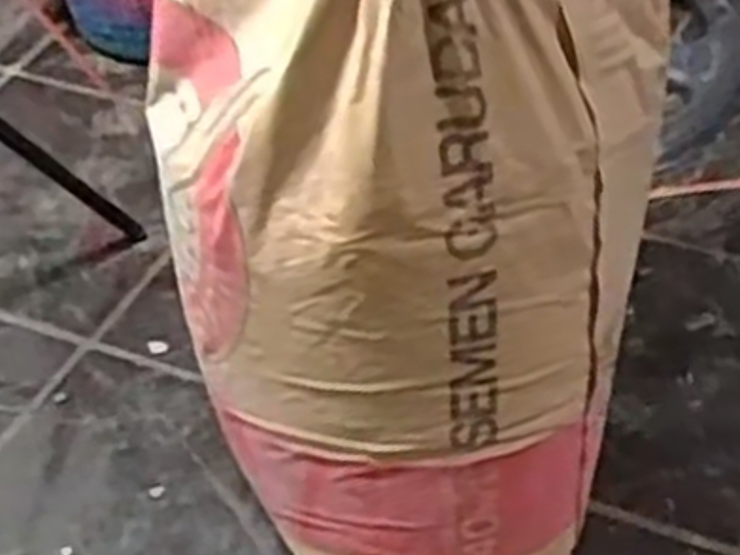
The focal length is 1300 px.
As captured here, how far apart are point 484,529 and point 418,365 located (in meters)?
0.130

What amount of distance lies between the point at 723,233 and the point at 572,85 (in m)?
0.471

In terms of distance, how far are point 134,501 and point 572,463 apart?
0.327 meters

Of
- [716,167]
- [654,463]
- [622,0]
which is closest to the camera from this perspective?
[622,0]

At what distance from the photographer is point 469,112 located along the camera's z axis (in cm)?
65.7

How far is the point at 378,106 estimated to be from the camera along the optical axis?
639mm

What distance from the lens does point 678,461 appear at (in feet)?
3.057

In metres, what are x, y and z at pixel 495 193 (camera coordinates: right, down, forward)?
(0.066, -0.043, 0.681)

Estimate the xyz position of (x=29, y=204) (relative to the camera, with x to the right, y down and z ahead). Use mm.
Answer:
(-305, -63, 1193)

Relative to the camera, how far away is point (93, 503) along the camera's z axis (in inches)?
36.98

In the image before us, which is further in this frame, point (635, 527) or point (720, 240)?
point (720, 240)

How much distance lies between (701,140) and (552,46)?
57.6cm

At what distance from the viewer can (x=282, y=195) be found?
0.697m

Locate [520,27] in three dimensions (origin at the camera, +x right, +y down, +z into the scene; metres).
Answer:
(0.076, -0.125, 0.664)

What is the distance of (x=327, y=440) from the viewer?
765mm

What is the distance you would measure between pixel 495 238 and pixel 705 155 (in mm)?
566

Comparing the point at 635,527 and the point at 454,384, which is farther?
the point at 635,527

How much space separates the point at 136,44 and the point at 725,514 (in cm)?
76.5

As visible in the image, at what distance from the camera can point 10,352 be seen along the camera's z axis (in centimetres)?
107.9

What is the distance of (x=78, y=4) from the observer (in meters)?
1.312

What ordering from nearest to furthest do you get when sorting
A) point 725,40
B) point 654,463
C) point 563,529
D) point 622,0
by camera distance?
1. point 622,0
2. point 563,529
3. point 654,463
4. point 725,40

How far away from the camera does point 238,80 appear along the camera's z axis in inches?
29.51

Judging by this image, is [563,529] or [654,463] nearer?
[563,529]
